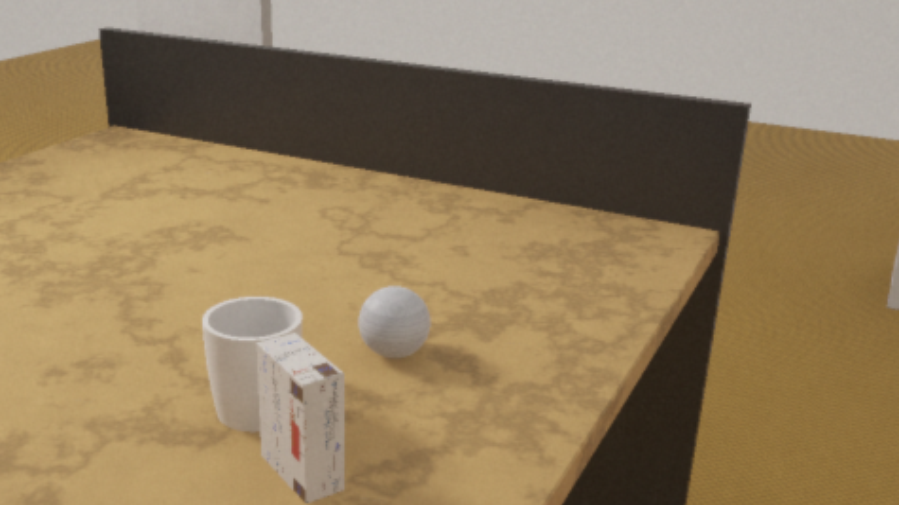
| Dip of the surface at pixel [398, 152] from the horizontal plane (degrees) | 90 |
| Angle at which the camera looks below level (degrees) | 22 |
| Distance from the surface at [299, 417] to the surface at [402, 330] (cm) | 21.3 |
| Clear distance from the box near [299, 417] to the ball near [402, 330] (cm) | 13.9 |
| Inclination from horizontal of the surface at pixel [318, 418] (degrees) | 90 |
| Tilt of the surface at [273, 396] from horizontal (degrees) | 90 |
